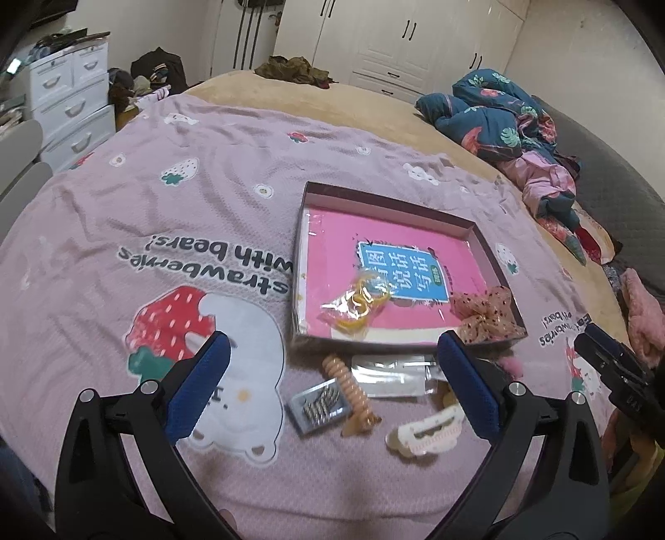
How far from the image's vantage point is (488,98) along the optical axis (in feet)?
3.02

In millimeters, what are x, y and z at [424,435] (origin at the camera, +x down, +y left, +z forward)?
(145, -79, 172)

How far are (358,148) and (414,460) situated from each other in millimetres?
565

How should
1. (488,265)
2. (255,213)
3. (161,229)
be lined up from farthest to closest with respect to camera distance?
1. (488,265)
2. (255,213)
3. (161,229)

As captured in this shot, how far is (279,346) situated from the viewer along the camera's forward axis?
224mm

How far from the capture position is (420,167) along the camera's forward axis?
563 mm

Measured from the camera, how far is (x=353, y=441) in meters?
0.18

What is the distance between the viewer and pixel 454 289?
1.090 feet

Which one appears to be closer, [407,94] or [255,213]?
[255,213]

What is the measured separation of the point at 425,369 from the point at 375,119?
0.92 meters

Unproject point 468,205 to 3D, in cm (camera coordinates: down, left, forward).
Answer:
(-13.5, -30.9, 51.2)

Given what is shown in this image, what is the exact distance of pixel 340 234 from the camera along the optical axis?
1.130 ft

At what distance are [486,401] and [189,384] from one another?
10.0cm

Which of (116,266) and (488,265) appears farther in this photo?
(488,265)

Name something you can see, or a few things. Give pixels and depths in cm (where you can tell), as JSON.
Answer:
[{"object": "peach spiral hair tie", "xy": [345, 384]}, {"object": "pink strawberry-print blanket", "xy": [166, 216], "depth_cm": 27.4}, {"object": "shallow dark box", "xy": [483, 253], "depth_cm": 37.9}, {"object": "clear packet", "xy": [390, 374]}, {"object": "pink dotted scrunchie", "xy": [484, 315], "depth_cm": 28.9}]

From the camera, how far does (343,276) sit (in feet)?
0.98

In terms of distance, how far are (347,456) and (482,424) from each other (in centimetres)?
15.3

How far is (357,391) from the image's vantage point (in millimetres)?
193
